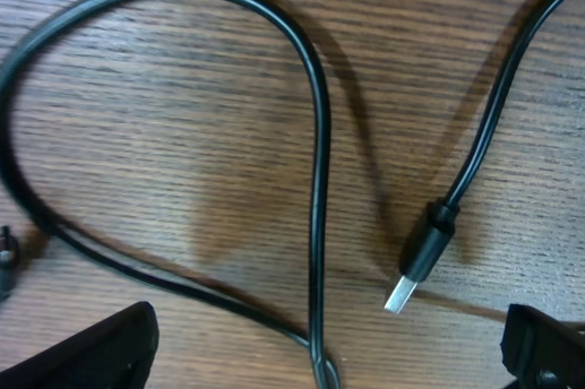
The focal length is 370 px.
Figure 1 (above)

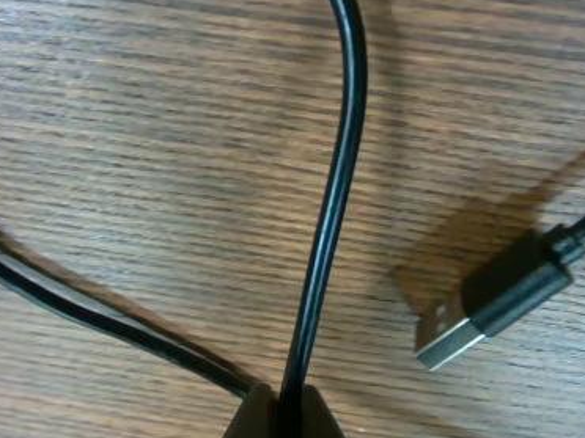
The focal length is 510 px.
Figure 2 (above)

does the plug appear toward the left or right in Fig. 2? right
